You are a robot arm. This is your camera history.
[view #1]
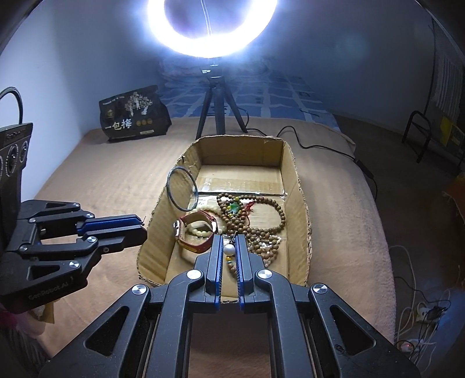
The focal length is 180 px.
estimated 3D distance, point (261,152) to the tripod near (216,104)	136 mm
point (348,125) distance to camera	1201 mm
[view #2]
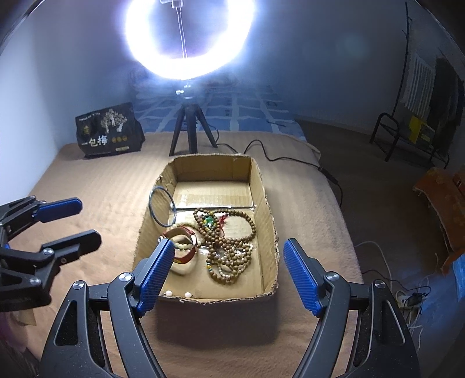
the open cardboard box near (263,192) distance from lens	277 mm
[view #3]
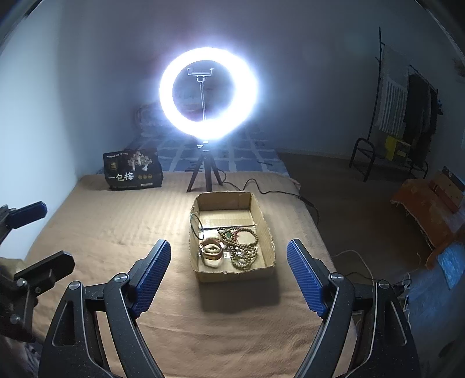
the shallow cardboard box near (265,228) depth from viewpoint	420 mm
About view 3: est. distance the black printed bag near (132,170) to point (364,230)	1327 mm
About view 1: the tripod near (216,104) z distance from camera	334 mm
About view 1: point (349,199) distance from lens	272 mm
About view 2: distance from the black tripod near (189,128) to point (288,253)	340 mm
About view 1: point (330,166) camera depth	335 mm
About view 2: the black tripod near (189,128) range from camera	367 mm
